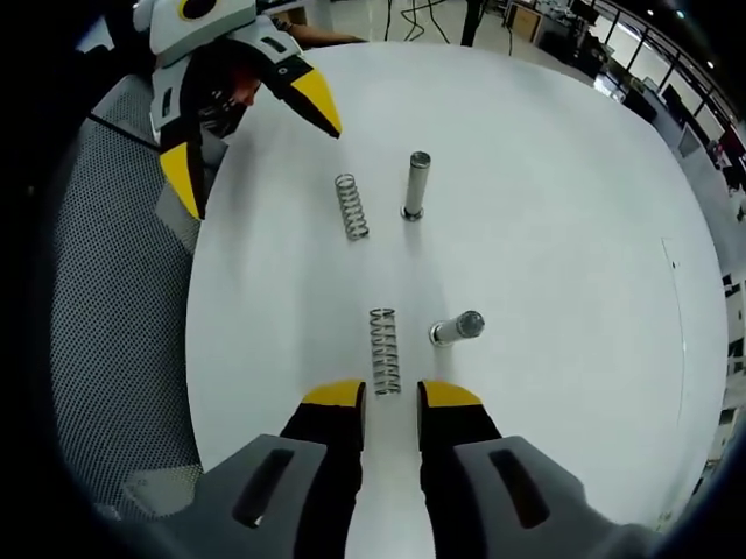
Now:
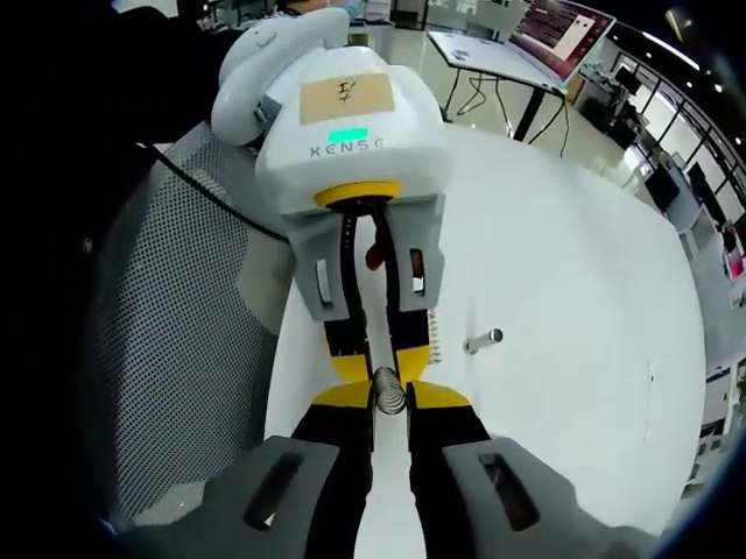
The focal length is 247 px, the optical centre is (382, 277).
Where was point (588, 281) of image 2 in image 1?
[558, 137]
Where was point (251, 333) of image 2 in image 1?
[177, 262]
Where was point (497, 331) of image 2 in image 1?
[420, 147]
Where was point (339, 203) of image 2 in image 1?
moved
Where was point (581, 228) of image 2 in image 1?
[535, 95]
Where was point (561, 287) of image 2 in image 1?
[524, 140]
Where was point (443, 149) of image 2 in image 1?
moved
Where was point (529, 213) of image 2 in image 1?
[467, 83]
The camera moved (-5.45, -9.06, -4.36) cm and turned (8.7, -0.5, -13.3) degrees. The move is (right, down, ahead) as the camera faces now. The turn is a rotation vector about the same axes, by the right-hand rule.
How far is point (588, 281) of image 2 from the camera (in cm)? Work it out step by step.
In image 1: (558, 137)
Lens distortion: too large to triangulate
Depth ≈ 27.1 cm
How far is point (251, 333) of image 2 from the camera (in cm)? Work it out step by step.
In image 1: (177, 262)
Lens distortion: too large to triangulate
Depth ≈ 22.7 cm
